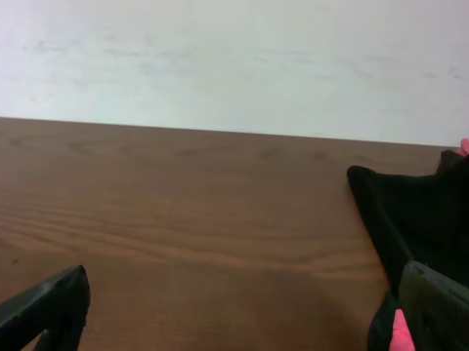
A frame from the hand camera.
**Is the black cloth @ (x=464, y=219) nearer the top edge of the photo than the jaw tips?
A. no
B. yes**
B

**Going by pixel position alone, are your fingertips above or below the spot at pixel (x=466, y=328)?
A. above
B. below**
A

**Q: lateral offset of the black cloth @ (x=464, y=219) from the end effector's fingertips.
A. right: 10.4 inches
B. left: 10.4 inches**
A

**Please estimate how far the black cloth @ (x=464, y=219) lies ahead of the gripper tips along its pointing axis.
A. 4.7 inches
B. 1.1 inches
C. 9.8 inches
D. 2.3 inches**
C

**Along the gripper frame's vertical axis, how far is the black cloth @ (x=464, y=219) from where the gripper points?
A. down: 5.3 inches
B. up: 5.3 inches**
A

